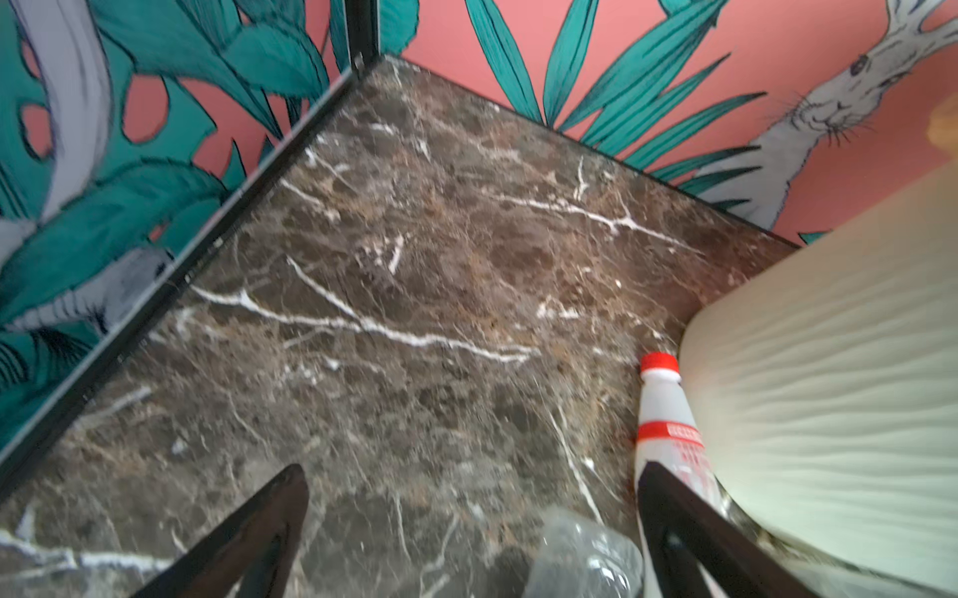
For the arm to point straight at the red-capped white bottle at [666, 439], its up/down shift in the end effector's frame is 122 mm down.
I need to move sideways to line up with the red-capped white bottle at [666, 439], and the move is 150 mm to the right.
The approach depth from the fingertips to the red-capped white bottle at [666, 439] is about 118 mm.
